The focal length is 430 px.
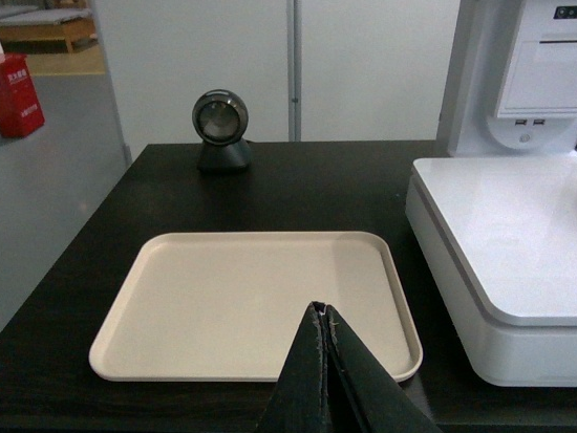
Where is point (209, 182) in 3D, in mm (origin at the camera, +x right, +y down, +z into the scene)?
(-131, -56, 694)

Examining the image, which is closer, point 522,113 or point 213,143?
point 522,113

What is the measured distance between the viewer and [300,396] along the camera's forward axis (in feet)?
0.228

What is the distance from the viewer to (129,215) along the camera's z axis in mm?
615

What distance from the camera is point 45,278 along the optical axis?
493 mm

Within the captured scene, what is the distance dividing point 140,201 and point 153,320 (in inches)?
10.57

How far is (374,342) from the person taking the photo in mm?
397

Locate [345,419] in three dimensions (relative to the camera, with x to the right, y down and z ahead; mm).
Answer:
(11, 37, 77)

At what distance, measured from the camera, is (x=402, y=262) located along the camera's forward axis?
500mm

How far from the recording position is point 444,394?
348 mm

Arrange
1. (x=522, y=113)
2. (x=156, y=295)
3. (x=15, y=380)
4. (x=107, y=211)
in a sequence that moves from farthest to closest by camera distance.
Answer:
(x=107, y=211)
(x=522, y=113)
(x=156, y=295)
(x=15, y=380)

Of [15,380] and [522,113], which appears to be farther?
[522,113]

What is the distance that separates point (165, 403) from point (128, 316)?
11.7 centimetres

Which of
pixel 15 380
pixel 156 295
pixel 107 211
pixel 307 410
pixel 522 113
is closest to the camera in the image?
pixel 307 410

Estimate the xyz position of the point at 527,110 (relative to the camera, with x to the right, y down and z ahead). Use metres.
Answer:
(0.311, -0.139, 0.549)

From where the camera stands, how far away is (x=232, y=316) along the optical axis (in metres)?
0.436

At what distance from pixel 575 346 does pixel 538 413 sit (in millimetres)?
63

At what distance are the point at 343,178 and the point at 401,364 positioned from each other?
1.236ft

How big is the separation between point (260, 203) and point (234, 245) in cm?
11.2

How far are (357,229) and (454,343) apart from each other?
210 millimetres

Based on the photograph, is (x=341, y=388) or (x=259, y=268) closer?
(x=341, y=388)

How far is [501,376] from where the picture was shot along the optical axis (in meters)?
0.334

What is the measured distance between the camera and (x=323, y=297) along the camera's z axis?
0.453 m
